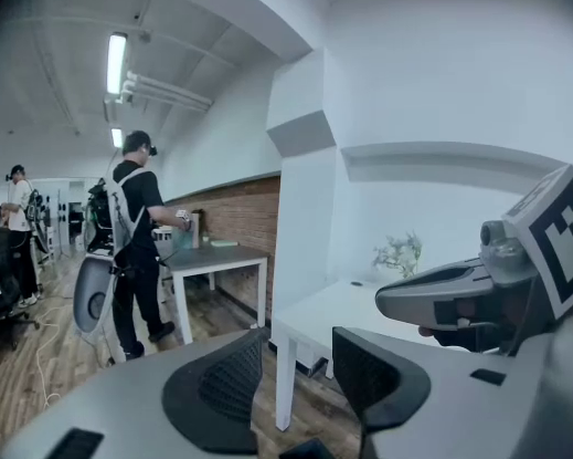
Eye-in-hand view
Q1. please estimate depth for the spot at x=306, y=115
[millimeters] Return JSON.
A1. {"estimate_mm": 805}

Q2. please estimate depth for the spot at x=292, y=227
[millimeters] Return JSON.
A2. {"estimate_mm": 1066}

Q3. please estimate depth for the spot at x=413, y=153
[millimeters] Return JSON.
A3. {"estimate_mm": 722}

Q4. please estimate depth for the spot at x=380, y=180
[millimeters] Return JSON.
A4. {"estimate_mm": 865}

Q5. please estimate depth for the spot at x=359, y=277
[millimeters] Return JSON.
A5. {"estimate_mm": 933}

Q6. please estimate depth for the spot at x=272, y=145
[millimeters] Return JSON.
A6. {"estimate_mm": 1299}

